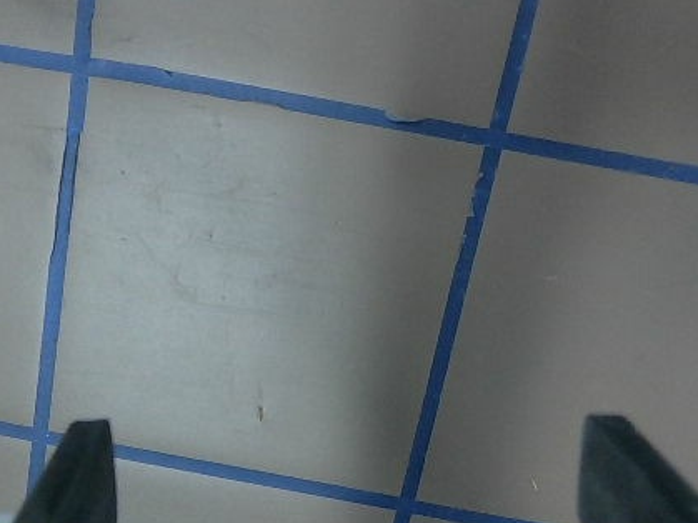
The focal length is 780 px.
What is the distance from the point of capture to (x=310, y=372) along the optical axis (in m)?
0.481

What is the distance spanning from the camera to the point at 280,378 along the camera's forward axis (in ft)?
1.580

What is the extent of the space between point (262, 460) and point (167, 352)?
0.093 meters

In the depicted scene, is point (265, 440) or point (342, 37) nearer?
point (342, 37)

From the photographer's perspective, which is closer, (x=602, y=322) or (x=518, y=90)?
(x=518, y=90)

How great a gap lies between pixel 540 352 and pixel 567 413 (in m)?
0.044

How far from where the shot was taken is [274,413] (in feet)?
1.599

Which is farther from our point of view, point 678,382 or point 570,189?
point 678,382

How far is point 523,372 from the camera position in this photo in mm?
483

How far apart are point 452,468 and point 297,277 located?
0.158 metres

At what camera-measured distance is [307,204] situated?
453 mm

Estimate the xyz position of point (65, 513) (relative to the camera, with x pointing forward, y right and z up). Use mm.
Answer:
(113, -42, -37)

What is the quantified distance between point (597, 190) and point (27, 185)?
33.0cm

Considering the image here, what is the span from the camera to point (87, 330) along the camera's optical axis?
47.1 centimetres

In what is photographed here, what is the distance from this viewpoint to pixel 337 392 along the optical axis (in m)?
0.484

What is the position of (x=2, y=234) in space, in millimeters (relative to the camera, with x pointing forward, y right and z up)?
(454, -208, 16)

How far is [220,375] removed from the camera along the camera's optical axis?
0.480m

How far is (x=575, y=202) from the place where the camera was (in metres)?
0.456

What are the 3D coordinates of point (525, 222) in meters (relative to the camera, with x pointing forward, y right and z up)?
(0.459, 0.101, 0.023)

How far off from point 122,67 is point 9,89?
68 mm

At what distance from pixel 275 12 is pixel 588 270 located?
23.3cm
